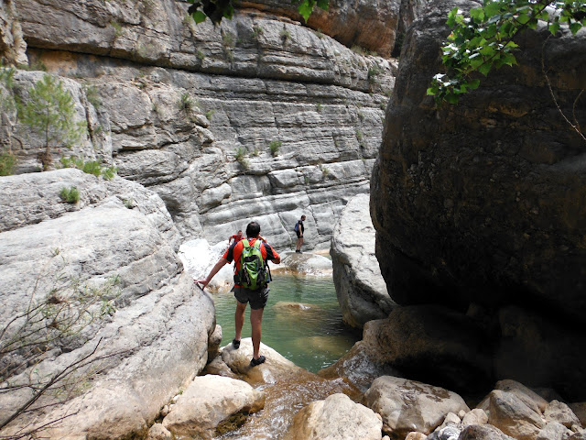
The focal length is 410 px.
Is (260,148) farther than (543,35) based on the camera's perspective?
Yes

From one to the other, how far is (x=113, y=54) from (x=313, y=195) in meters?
8.73

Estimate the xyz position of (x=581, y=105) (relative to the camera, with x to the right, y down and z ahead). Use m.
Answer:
(2.56, -1.01, 3.63)

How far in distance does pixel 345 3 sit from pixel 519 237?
718 inches

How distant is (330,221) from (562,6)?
14.8 m

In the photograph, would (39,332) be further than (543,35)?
No

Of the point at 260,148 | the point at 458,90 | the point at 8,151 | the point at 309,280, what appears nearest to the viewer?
the point at 458,90

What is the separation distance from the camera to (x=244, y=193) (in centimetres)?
1516

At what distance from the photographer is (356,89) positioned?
19984mm

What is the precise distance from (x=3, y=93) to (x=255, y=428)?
554 cm

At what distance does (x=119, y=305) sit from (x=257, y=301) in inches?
60.5

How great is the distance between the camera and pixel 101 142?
24.0ft

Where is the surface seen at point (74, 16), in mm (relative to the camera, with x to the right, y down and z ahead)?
(-6372, -5945, 11984)

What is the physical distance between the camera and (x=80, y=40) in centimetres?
1208

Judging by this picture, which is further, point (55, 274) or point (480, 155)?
point (480, 155)

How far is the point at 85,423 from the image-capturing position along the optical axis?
283 centimetres

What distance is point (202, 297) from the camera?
4848 millimetres

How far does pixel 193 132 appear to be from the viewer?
1386 cm

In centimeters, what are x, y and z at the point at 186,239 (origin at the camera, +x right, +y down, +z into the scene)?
(-328, 61, 1263)

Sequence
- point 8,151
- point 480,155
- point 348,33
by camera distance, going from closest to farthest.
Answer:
point 480,155 < point 8,151 < point 348,33

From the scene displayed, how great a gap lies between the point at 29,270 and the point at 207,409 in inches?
72.0

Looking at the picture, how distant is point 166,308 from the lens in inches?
161

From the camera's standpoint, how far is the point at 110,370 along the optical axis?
325 centimetres
